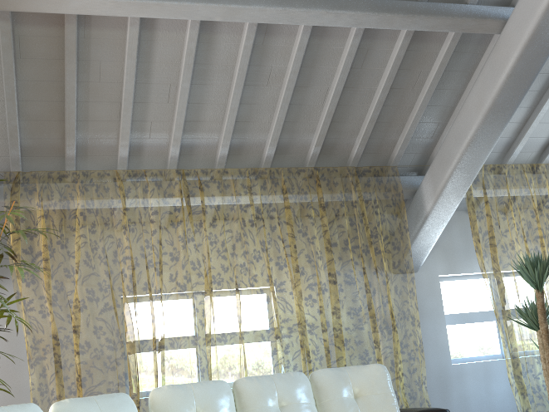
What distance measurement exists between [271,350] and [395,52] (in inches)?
249

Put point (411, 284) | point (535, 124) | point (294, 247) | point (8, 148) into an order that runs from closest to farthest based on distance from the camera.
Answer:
point (8, 148) < point (535, 124) < point (411, 284) < point (294, 247)

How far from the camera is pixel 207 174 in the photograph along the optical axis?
40.3 feet

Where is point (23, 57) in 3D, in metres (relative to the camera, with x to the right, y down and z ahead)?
(-1.80, -1.06, 5.29)

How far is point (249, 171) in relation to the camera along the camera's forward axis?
1235cm

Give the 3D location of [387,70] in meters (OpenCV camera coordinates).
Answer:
(0.94, -1.13, 6.08)

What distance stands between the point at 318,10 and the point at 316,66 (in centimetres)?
79

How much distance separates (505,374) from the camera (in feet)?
25.4

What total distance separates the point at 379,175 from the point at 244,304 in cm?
322

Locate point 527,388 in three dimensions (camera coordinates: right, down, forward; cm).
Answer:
(431, 310, 1251)

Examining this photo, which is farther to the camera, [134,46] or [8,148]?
[8,148]

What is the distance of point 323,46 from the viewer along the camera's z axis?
5.79 metres

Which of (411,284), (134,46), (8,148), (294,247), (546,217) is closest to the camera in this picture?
(134,46)

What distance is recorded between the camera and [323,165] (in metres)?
6.94

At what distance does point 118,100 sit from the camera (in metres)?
5.79

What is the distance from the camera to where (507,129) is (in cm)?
710

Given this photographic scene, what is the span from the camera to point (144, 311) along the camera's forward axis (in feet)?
39.0

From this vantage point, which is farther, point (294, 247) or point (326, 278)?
point (294, 247)

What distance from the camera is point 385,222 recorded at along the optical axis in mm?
12650

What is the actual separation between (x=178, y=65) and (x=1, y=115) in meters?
1.41

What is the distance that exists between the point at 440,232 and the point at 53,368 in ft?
22.8

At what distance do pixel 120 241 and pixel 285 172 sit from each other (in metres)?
2.96

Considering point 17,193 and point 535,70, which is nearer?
point 535,70
